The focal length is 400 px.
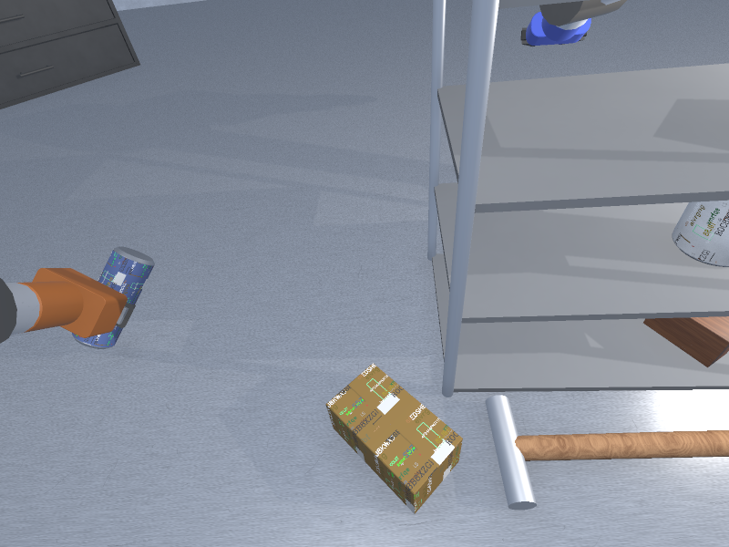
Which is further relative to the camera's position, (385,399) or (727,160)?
(385,399)

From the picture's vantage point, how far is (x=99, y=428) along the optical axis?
0.503m

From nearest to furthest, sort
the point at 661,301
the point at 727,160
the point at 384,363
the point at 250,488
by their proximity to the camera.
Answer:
the point at 727,160 → the point at 661,301 → the point at 250,488 → the point at 384,363

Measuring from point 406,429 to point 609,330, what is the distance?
1.039 feet

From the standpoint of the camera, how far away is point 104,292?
0.474 meters

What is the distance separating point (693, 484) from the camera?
0.399m

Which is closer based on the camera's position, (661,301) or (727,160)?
(727,160)

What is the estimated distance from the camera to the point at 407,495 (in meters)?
0.381

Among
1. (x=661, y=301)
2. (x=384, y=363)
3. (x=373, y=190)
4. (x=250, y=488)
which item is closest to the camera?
(x=661, y=301)

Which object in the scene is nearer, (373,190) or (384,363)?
(384,363)

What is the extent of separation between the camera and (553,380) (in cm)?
48.5

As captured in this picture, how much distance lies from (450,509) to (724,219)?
38.6cm

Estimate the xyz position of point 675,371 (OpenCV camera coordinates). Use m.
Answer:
(0.371, 0.117, 0.479)

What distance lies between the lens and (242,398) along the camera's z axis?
20.28 inches

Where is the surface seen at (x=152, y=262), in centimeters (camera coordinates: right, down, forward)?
(-29.2, -1.6, 55.4)

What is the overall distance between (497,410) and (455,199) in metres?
0.273

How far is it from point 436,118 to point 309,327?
334mm

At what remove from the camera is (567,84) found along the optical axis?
45.2 cm

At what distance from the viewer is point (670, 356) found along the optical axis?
49.4cm

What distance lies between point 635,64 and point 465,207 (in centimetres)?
131.1

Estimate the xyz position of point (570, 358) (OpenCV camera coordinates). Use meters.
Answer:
(0.259, 0.107, 0.504)

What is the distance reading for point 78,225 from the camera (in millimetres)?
848

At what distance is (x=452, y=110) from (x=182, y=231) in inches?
23.34
